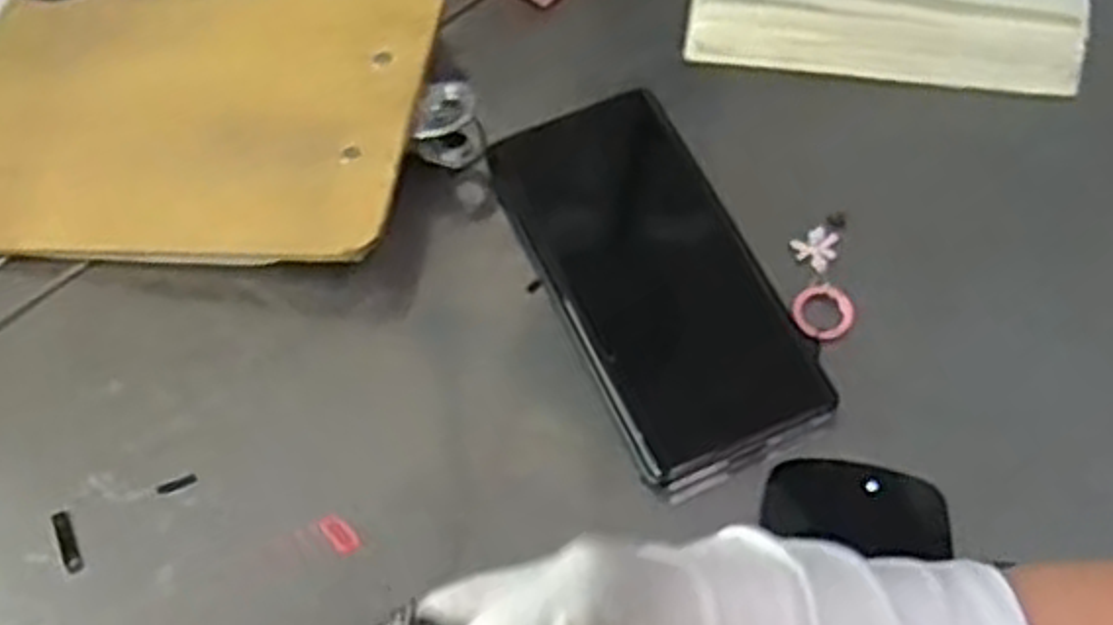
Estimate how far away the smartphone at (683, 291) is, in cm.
48.1
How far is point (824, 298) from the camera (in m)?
0.481
